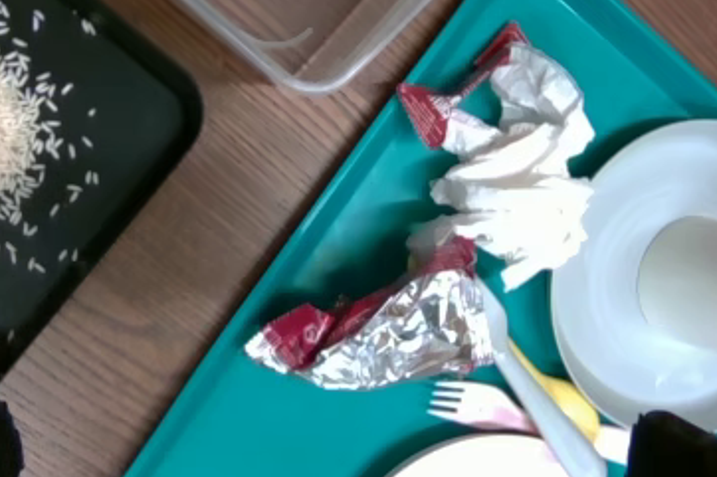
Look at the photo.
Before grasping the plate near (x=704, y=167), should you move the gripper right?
yes

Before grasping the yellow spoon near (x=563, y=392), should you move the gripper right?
yes

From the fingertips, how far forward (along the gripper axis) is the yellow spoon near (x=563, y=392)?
Around 20.8 cm to go.

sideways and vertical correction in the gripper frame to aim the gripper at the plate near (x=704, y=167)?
Shift 22.4 cm right and 7.2 cm down.

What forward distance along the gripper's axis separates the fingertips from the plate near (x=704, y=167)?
It's 28.0 cm.

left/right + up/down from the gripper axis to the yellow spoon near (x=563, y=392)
Go 13.4 cm right and 18.0 cm down.

